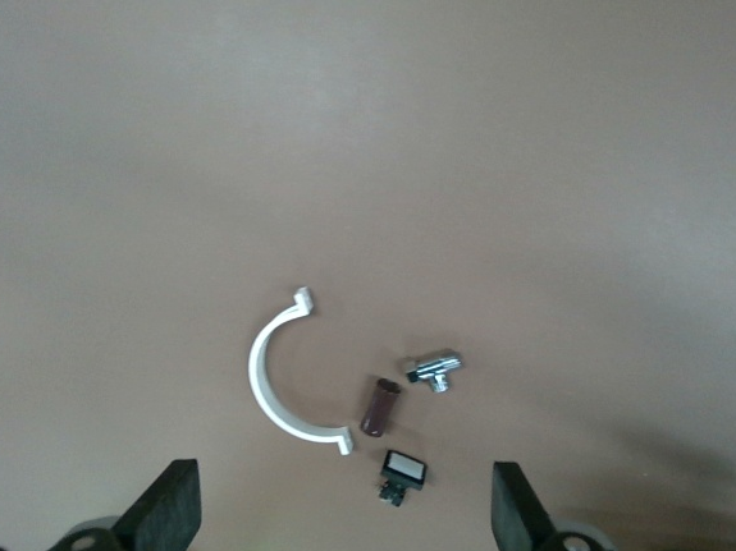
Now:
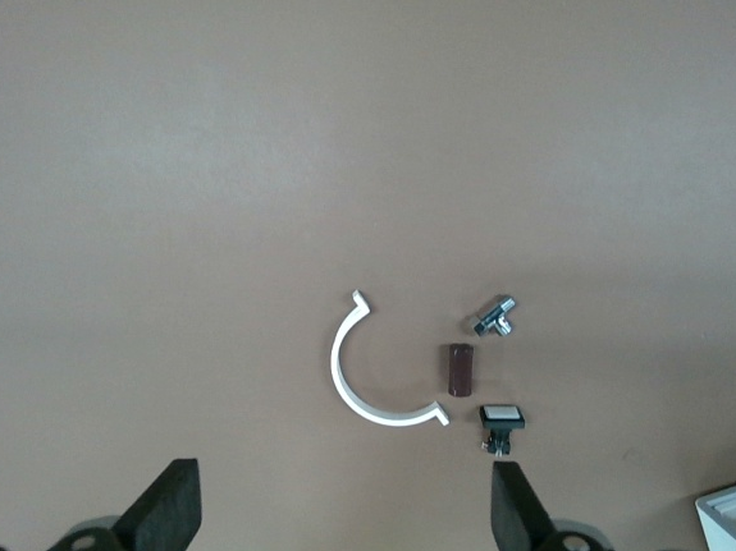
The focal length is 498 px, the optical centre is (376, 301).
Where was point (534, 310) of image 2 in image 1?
[477, 378]
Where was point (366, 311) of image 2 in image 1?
[306, 312]
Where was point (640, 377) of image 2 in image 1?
[561, 488]
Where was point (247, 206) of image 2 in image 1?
[224, 157]
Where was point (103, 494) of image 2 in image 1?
[0, 381]
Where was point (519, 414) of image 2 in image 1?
[421, 475]
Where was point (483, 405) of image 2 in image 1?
[391, 450]
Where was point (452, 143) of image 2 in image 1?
[459, 173]
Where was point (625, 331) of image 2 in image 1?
[564, 437]
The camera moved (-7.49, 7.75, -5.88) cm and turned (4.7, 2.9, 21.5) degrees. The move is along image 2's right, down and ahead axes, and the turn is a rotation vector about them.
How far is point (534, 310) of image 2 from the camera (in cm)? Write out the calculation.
Match in image 1: (477, 378)
Lens distortion: small
Corrected for the turn = (477, 378) rotated by (-4.7, -2.9, -21.5) degrees = (481, 380)
Disparity in y = 380 − 310 = 70 px
Pixels from centre = 380 − 301 = 79 px
Depth = (focal length × move down − pixels from centre × move ahead) ÷ disparity = (498 × 7.75 − 79 × (-5.88)) ÷ 70 = (3859.5 − (-464.52)) ÷ 70 = 4324.02 ÷ 70 = 61.8 cm
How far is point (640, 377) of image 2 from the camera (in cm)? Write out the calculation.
Match in image 1: (561, 488)
Lens distortion: small
Corrected for the turn = (561, 488) rotated by (-4.7, -2.9, -21.5) degrees = (601, 453)
Disparity in y = 453 − 377 = 76 px
Pixels from centre = 453 − 301 = 152 px
Depth = (focal length × move down − pixels from centre × move ahead) ÷ disparity = (498 × 7.75 − 152 × (-5.88)) ÷ 76 = (3859.5 − (-893.76)) ÷ 76 = 4753.26 ÷ 76 = 62.5 cm
